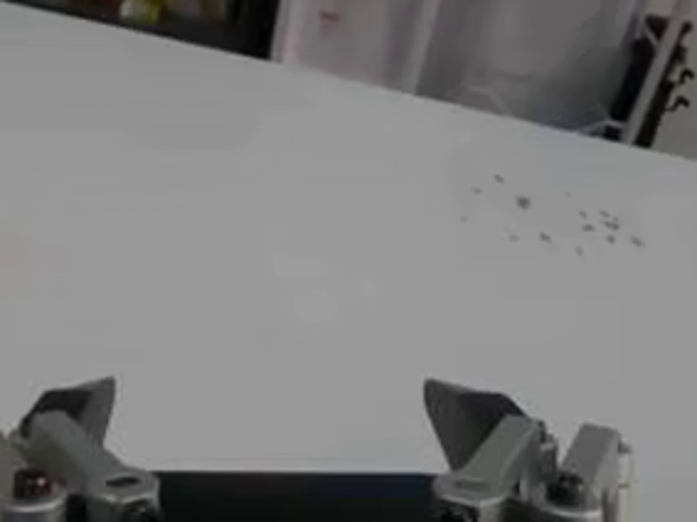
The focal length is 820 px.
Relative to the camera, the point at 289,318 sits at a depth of 37.9cm.
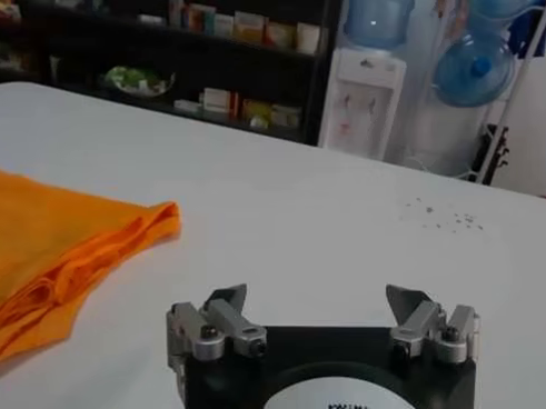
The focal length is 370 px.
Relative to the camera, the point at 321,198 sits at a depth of 50.1cm.
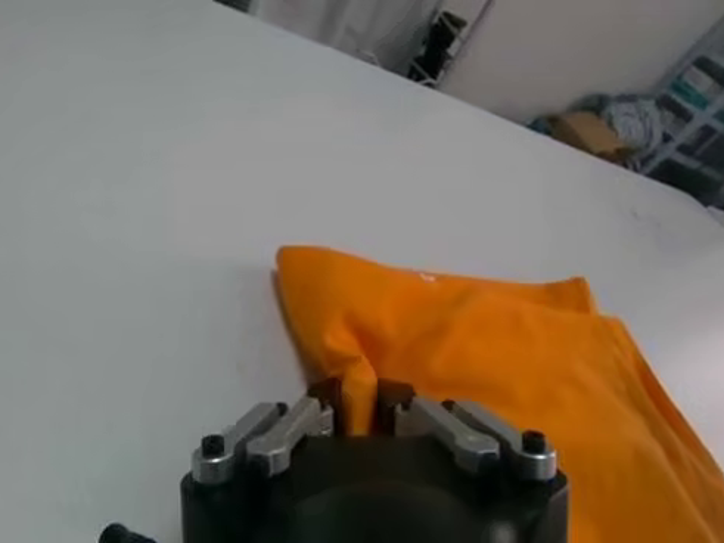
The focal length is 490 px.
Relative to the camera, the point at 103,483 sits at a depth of 15.6cm.
